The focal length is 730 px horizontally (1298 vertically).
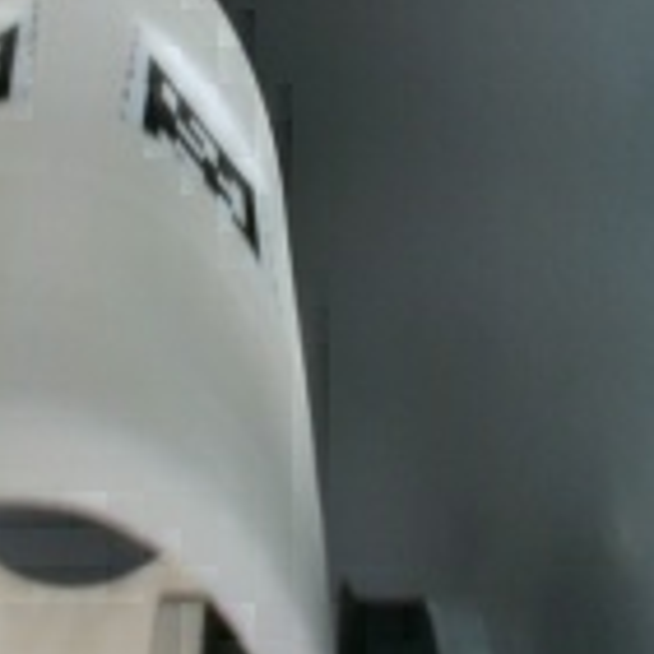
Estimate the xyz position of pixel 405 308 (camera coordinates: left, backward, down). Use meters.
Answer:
(-0.020, -0.188, -0.003)

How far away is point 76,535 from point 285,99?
0.081m

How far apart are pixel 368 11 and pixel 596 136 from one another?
6.1 centimetres

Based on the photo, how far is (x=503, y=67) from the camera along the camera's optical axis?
0.180m

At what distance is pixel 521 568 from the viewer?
21.0 centimetres

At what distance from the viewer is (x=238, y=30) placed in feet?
0.544

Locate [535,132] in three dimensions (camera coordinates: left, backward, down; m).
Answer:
(-0.051, -0.185, -0.027)

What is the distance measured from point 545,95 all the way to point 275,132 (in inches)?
2.61

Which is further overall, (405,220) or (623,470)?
(623,470)

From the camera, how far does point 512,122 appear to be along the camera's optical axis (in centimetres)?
18.3

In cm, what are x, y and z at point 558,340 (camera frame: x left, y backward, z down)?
(-6.0, -19.8, 0.2)

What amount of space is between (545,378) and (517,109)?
42 millimetres

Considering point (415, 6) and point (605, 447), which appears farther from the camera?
point (605, 447)

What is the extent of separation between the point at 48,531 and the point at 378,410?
0.280 ft

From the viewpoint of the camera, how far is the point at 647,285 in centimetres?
20.0

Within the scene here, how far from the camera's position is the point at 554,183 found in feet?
0.619

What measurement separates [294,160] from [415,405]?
5.0 cm

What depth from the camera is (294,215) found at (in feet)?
0.581

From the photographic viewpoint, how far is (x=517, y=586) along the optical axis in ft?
0.693

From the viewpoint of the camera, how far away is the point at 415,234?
0.184 metres
